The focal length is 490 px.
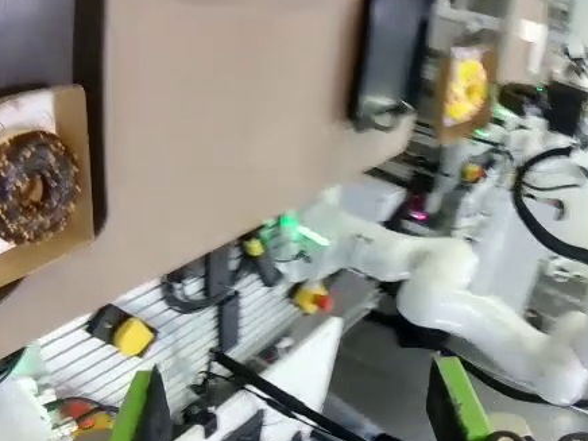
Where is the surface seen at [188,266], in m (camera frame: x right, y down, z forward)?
(-0.182, 0.079, 0.825)

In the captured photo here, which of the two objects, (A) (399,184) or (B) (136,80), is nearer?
(B) (136,80)

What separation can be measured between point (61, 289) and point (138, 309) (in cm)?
33.3

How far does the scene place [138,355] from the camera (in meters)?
0.77

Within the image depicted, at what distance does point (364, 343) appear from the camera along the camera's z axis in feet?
11.10

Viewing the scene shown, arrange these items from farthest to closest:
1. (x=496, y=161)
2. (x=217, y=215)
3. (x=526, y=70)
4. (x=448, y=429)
1. (x=496, y=161)
2. (x=526, y=70)
3. (x=217, y=215)
4. (x=448, y=429)

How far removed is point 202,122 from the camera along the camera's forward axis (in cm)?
53.0

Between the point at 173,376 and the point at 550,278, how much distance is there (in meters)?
3.31

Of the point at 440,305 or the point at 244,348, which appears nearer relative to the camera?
the point at 440,305

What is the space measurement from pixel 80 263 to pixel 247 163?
0.26m

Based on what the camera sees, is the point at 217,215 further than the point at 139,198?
Yes

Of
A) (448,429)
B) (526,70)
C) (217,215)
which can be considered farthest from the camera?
(526,70)

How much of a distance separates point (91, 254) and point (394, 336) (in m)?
3.01

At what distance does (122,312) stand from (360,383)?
9.214ft

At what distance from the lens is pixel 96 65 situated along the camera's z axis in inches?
14.26

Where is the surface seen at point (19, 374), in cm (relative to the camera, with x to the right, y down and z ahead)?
(-37.2, 20.9, 56.7)

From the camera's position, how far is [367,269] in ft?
3.44

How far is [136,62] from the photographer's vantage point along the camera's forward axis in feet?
1.39

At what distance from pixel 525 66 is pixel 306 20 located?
2157 millimetres

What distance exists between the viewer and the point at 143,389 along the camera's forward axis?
0.12 meters

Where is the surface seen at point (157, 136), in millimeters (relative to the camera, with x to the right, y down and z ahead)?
(-140, -85, 481)

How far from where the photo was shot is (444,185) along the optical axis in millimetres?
2374

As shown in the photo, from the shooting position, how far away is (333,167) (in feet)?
2.75
